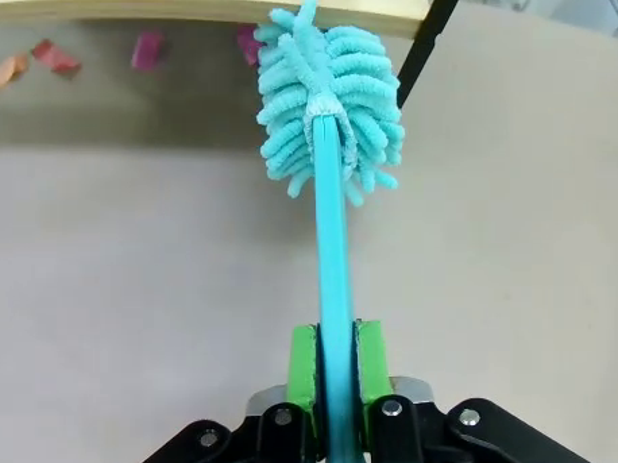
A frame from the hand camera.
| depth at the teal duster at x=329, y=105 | 19 centimeters. |
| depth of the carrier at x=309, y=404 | Not visible. |
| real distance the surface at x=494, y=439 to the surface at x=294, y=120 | 15 centimeters. |
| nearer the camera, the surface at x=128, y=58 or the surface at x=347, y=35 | The surface at x=347, y=35. |
